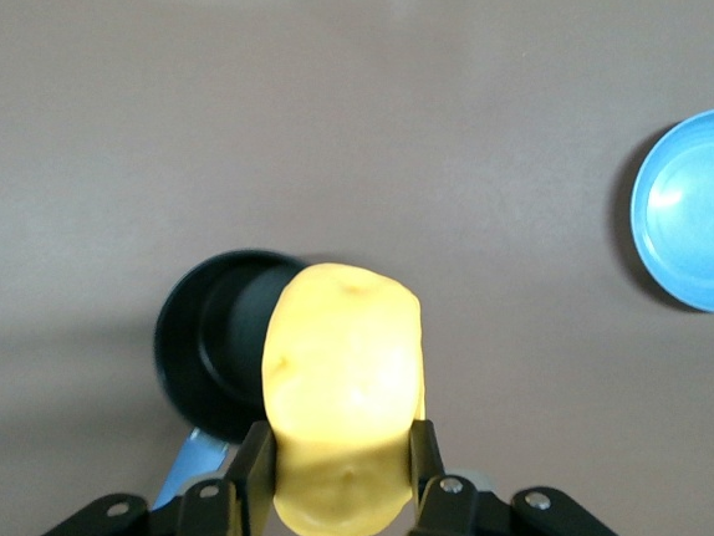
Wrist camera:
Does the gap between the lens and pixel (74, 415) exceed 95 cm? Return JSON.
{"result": false}
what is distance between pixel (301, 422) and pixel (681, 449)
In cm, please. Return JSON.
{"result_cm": 50.0}
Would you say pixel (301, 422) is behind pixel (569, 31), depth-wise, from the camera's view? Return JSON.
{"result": false}
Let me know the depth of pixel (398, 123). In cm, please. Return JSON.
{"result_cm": 47.6}
